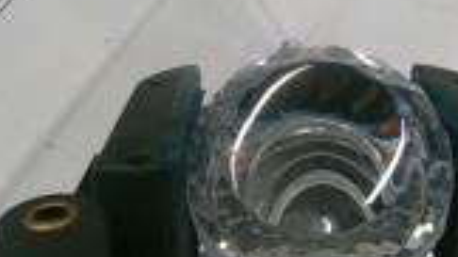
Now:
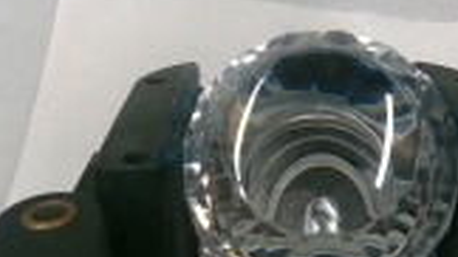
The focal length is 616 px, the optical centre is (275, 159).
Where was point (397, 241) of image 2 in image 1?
moved
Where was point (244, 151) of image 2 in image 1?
moved
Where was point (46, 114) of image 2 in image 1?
out of view
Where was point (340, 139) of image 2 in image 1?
moved
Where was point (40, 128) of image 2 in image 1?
out of view
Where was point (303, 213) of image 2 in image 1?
moved
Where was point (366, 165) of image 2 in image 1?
moved
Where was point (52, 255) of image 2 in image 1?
on the gripper
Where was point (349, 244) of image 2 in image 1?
moved
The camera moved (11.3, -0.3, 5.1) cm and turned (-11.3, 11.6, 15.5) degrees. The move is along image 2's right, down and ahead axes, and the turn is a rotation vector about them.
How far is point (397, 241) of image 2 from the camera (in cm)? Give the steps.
Match in image 1: it moved, so can't triangulate
Estimated depth ≈ 9.1 cm
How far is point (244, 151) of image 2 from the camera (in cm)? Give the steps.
Match in image 1: it moved, so can't triangulate
Estimated depth ≈ 9.9 cm
